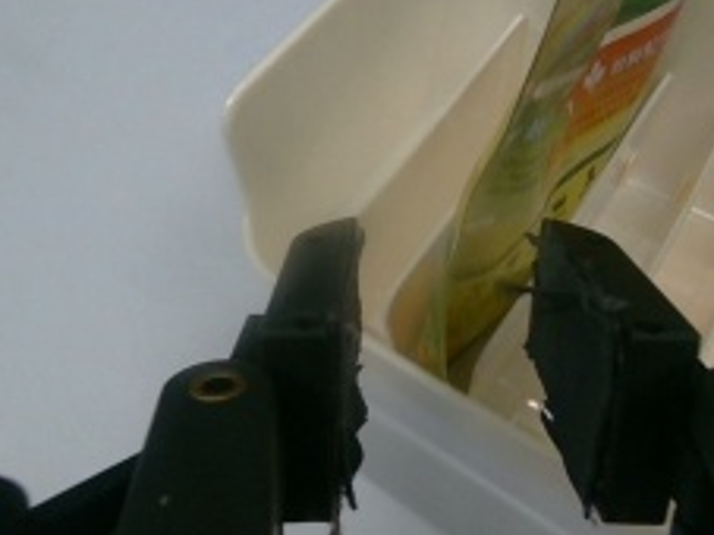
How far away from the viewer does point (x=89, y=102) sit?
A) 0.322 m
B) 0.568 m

A)

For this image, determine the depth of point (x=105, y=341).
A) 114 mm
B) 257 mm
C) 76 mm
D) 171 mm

B)

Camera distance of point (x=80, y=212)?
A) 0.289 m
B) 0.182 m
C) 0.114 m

A)

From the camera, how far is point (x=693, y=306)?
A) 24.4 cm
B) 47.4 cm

A)

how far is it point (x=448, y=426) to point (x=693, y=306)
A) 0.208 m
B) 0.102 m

B)

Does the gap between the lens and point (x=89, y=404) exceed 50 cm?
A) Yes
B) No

B)

